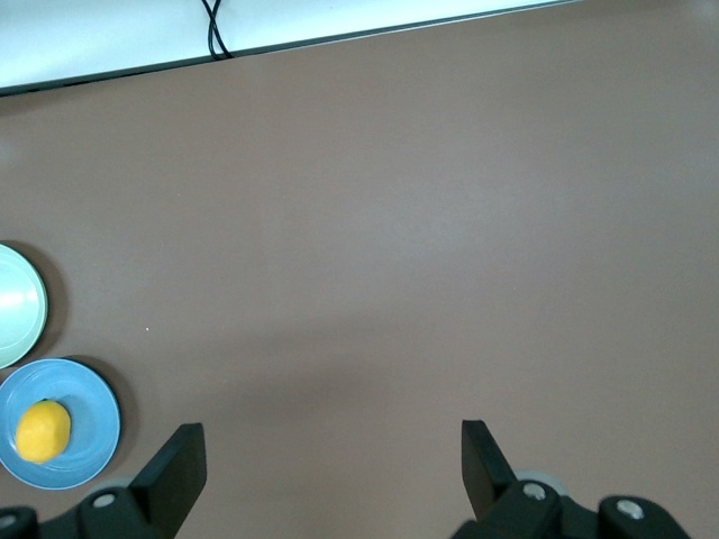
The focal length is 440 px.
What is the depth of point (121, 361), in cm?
67.0
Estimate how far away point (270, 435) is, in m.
0.662
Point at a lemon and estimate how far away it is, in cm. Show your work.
Location: (43, 432)
Opposite edges: (36, 462), (51, 401)
Apparent span = √((51 − 36)² + (462 − 401)²) = 63 px
Actual span ≈ 8.4 cm
Depth = focal length × actual span / apparent span = 440 × 8.4 / 63 = 58.7 cm
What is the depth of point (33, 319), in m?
0.660
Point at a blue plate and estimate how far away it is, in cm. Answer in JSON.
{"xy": [99, 432], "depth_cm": 66.2}
